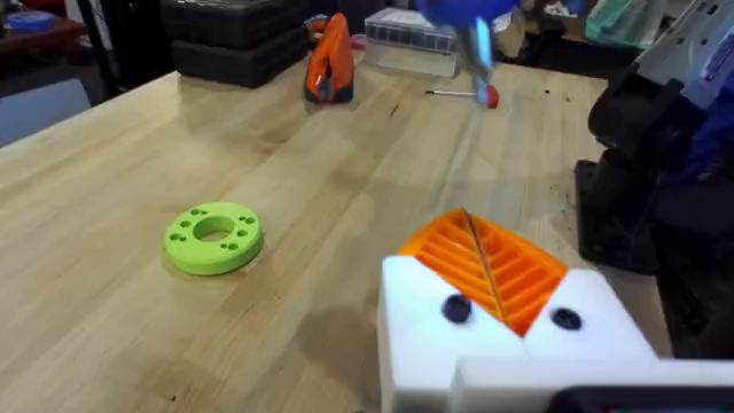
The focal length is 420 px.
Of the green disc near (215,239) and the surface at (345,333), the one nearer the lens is the surface at (345,333).
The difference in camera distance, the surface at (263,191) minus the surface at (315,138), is -4.3 inches.
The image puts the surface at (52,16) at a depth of 53.1 inches.
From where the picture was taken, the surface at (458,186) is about 20.4 inches away.
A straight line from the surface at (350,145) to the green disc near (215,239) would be 9.7 inches long.
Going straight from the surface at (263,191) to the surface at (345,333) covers 8.6 inches.
